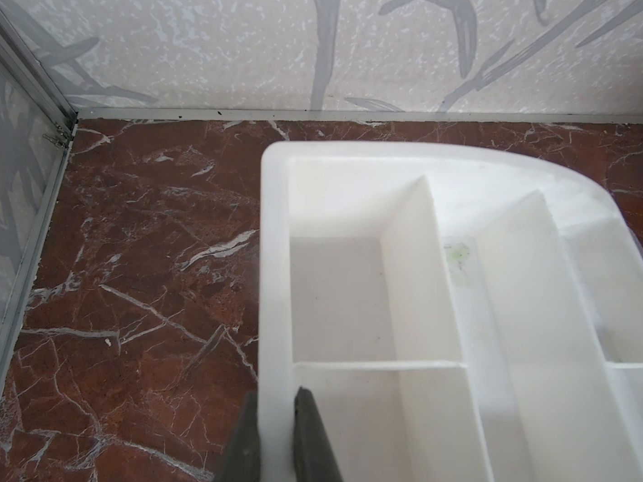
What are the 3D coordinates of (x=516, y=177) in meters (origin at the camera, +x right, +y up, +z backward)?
(0.094, 0.029, -0.164)

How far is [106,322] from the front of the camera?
1.020 feet

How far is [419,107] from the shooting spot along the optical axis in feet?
1.674

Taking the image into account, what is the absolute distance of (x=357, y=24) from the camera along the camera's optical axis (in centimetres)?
37.9

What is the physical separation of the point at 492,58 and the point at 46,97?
0.615m

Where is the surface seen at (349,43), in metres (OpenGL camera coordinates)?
(0.034, 0.241, -0.400)

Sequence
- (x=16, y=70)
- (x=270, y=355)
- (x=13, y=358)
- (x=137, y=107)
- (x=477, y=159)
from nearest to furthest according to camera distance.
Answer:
(x=270, y=355) < (x=477, y=159) < (x=13, y=358) < (x=16, y=70) < (x=137, y=107)

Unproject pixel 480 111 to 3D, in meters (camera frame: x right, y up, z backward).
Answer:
(0.254, 0.198, -0.533)

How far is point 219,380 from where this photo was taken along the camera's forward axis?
12.32 inches

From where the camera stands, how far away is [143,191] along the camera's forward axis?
1.221ft

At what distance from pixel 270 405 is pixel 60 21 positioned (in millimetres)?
470

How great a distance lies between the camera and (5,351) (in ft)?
1.033

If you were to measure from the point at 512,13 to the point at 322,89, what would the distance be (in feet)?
0.788

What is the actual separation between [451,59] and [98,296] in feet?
1.752

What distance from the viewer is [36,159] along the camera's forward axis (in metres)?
0.383

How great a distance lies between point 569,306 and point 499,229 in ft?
0.152

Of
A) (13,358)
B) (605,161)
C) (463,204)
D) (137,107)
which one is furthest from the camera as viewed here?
(605,161)

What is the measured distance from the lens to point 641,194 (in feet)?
1.616

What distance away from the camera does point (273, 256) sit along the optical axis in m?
0.104

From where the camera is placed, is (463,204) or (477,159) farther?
(463,204)

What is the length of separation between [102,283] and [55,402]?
117mm

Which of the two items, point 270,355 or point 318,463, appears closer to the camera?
point 318,463
